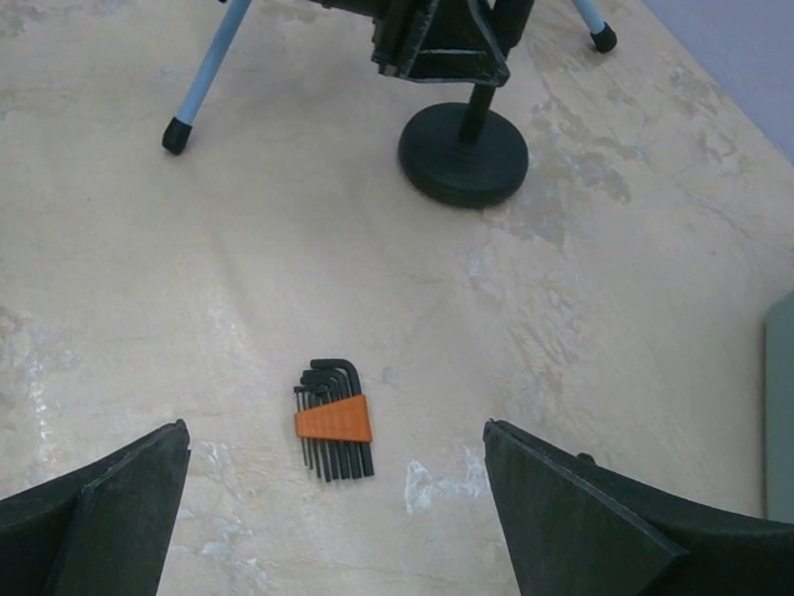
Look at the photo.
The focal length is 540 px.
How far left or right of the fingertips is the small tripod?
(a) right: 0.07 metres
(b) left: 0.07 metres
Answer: a
